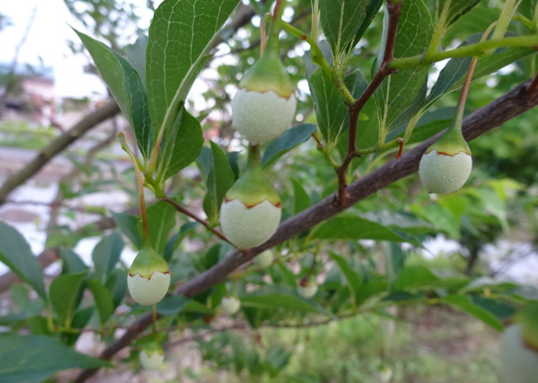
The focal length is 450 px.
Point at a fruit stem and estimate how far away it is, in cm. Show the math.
Position in the image: (140, 190)
Opposite edges: (122, 131), (150, 244)
Size in pixels = sqrt((150 - 122)^2 + (244 - 131)^2) = 116 px
Physical size: about 2.1 cm
Distance = focal length * physical size / size in pixels = 450 * 2.1 / 116 = 8.1 cm
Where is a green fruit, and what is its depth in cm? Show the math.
Position in the image: (263, 100)
Opposite edges: (255, 143), (274, 50)
Size in pixels = sqrt((274 - 255)^2 + (143 - 50)^2) = 95 px
Physical size: about 1.5 cm
Distance = focal length * physical size / size in pixels = 450 * 1.5 / 95 = 7.1 cm
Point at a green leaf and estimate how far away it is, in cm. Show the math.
Position in the image: (123, 88)
Opposite edges: (73, 28), (148, 156)
Size in pixels = sqrt((148 - 73)^2 + (156 - 28)^2) = 148 px
Physical size: about 3.0 cm
Distance = focal length * physical size / size in pixels = 450 * 3.0 / 148 = 9.1 cm
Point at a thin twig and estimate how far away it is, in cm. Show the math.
Position in the image: (194, 217)
Opposite edges: (162, 197), (229, 242)
Size in pixels = sqrt((229 - 162)^2 + (242 - 197)^2) = 81 px
Physical size: about 1.8 cm
Distance = focal length * physical size / size in pixels = 450 * 1.8 / 81 = 10.0 cm
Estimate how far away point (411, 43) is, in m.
0.07
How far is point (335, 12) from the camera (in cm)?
7.3
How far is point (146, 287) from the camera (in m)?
0.08
